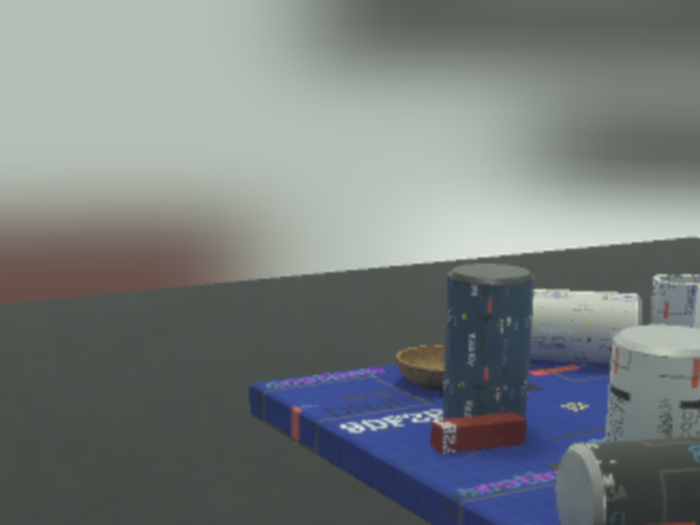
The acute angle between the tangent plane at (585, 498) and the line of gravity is 1°.
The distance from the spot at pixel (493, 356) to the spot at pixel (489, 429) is 2.3 inches.
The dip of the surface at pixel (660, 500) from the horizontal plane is 75°.
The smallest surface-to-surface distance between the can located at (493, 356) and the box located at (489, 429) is 0.3 inches.
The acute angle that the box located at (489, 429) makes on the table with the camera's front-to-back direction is 68°.
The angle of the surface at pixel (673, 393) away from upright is 0°.
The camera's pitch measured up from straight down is 79°.
